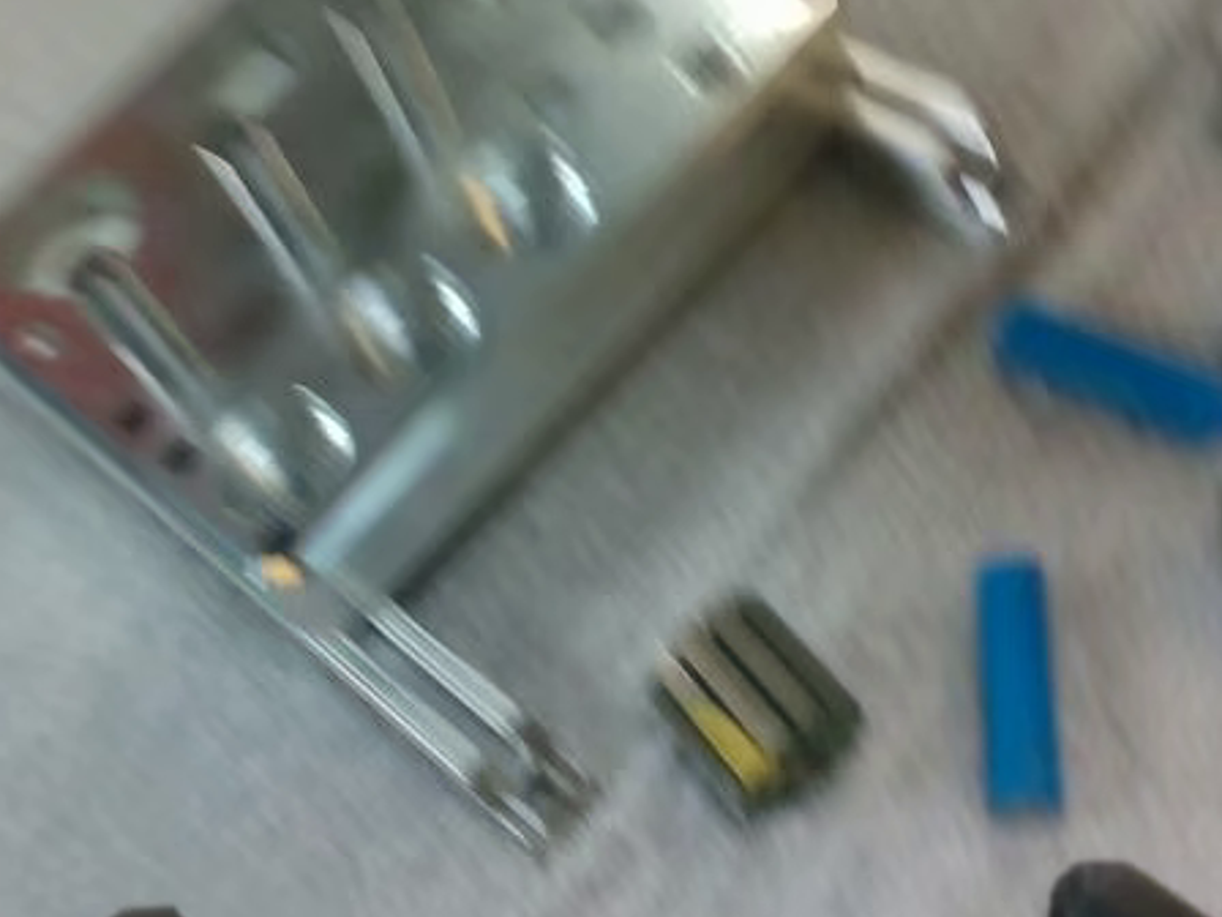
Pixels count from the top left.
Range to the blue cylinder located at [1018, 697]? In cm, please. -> 40.0
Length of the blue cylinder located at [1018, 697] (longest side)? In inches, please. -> 2.6
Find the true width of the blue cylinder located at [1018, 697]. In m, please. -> 0.016
